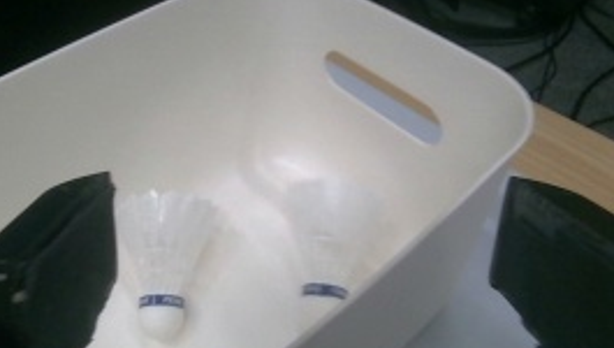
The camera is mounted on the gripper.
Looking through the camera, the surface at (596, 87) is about 53 in away.
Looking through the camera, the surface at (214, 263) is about 13 in away.
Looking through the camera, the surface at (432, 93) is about 10 in away.
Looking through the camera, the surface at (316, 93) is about 12 in away.
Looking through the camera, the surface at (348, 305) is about 6 in away.
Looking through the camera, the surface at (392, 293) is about 7 in away.
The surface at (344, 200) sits 13 in from the camera.
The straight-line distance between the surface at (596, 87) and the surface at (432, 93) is 51 in.
